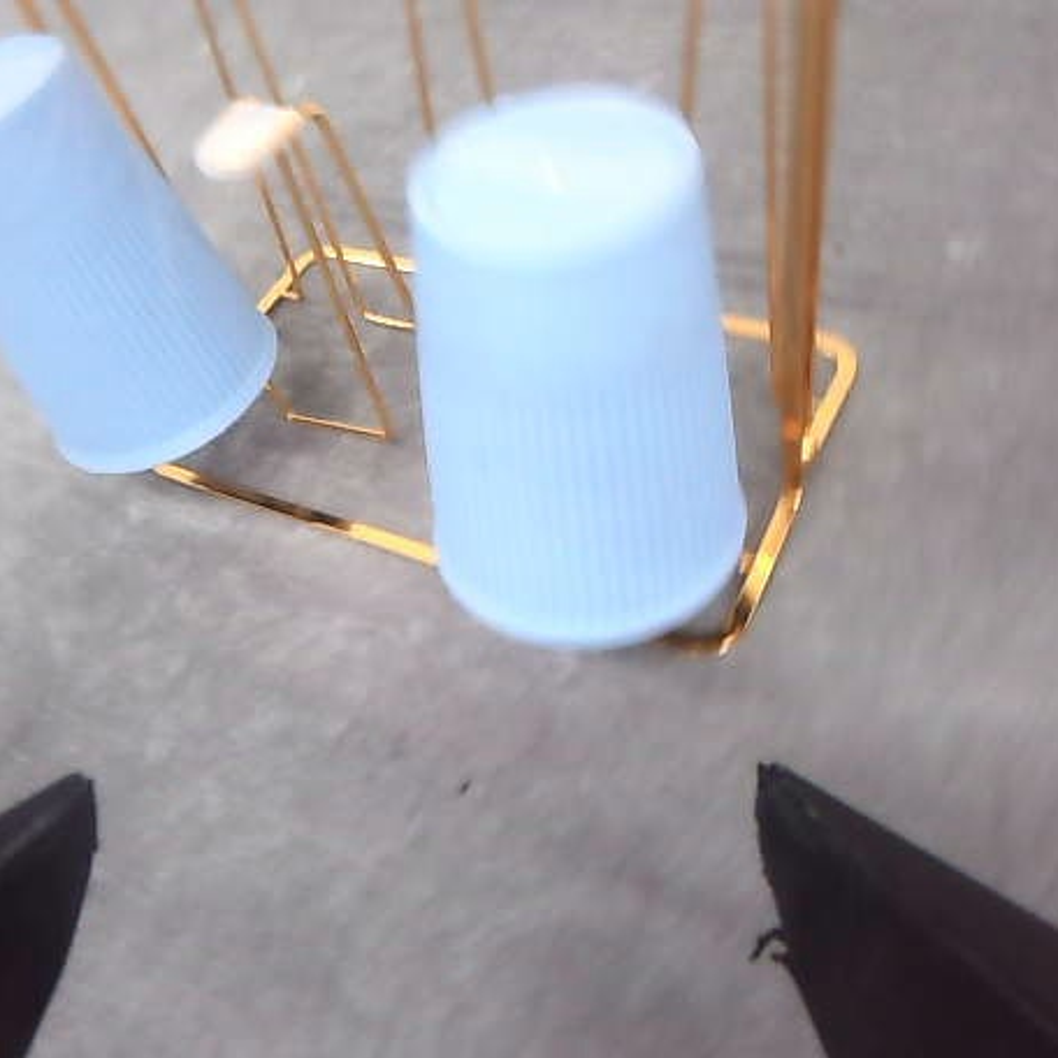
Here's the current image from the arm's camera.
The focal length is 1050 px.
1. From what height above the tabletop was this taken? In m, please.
About 0.267 metres.
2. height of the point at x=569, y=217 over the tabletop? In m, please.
About 0.143 metres.
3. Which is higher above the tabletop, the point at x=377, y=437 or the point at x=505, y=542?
The point at x=505, y=542.
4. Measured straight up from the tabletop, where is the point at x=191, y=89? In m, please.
About 0.000 metres.
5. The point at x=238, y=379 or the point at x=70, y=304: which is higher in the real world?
The point at x=70, y=304.
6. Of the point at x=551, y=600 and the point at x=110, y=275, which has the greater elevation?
The point at x=110, y=275.
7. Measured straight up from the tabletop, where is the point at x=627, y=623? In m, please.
About 0.046 metres.
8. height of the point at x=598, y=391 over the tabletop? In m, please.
About 0.112 metres.
